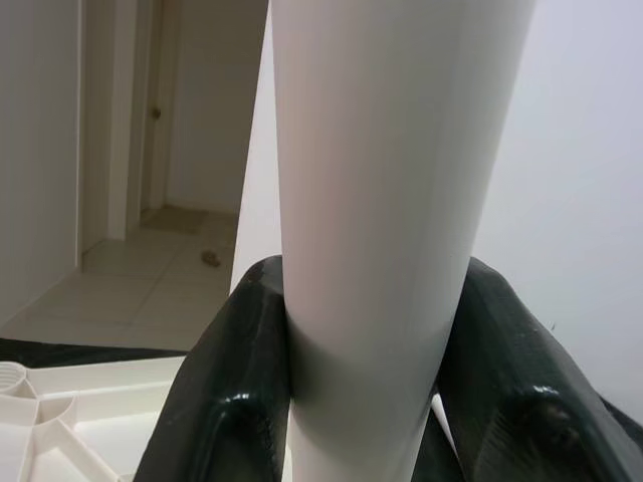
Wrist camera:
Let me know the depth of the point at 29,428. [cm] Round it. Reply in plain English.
In this image, the depth of the point at 29,428 is roughly 39 cm.
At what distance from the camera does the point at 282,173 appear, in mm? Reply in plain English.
Seen from the camera, the point at 282,173 lies at a depth of 61 mm.
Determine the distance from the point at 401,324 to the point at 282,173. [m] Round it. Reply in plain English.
The vector from the point at 401,324 to the point at 282,173 has a length of 0.03 m.
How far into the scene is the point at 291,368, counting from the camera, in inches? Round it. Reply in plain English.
The point at 291,368 sits 3 in from the camera.
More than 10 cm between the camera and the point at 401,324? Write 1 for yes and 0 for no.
0
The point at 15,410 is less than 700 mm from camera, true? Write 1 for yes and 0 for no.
1
